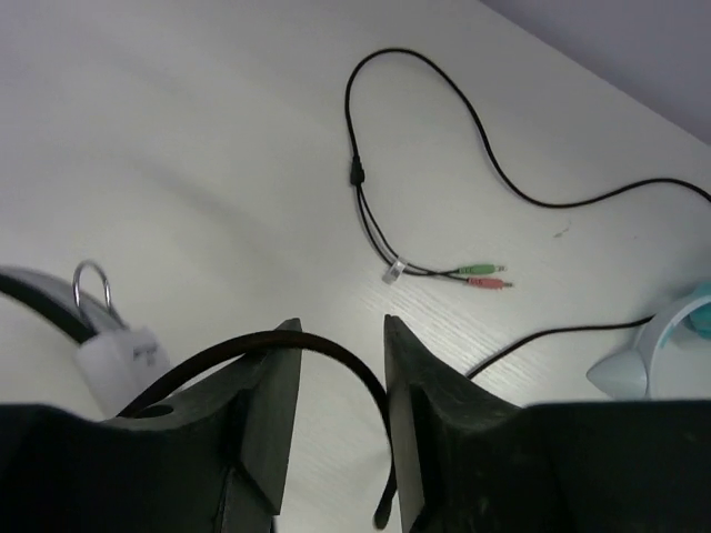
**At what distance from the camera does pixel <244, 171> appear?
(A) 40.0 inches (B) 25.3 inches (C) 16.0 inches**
(C) 16.0 inches

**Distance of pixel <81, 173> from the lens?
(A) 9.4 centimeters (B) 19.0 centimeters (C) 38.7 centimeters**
(C) 38.7 centimeters

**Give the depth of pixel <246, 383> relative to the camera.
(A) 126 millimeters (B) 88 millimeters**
(B) 88 millimeters

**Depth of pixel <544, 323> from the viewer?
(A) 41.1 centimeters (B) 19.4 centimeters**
(A) 41.1 centimeters

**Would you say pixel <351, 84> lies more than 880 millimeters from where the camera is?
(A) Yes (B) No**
(B) No

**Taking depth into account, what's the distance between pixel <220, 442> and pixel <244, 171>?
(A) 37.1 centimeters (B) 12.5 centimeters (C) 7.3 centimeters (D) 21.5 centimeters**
(A) 37.1 centimeters

